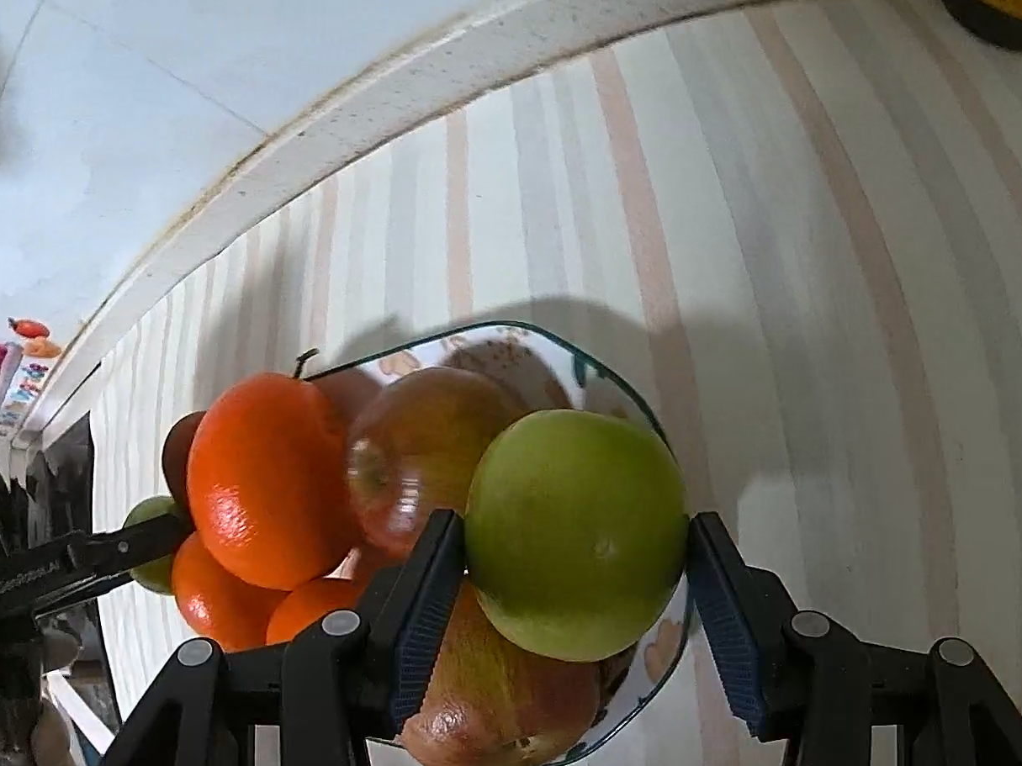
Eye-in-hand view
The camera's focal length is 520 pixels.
Q1. Where in the image can you see an orange? Not visible? Then just say N/A.
A1. column 267, row 483

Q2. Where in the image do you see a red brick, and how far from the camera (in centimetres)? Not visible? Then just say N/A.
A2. N/A

Q3. Give a pixel on a red apple, and its distance along the optical axis in centimetres. Not visible? Then just say N/A.
A3. column 426, row 458, 13.7 cm

Q4. Where in the image do you see a round green apple, and how far from the camera (in centimetres)? Not visible? Then just say N/A.
A4. column 578, row 534, 9.7 cm

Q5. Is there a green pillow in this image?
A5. Nope

